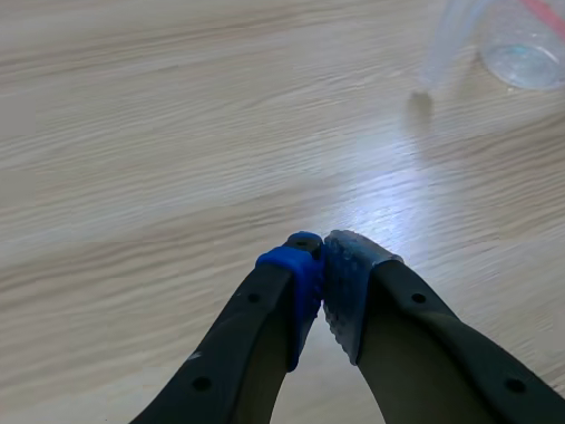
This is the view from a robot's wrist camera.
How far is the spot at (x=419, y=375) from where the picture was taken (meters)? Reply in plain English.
The spot at (x=419, y=375) sits about 0.077 m away.
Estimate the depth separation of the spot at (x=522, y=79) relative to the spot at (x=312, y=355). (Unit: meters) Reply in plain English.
The spot at (x=522, y=79) is 0.121 m farther back.
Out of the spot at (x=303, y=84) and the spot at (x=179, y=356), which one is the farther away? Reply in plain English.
The spot at (x=303, y=84) is farther.
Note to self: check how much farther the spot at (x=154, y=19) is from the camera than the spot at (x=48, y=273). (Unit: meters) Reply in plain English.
Just about 0.146 m.
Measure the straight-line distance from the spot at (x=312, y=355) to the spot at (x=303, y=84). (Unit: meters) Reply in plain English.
Best guess: 0.206 m.
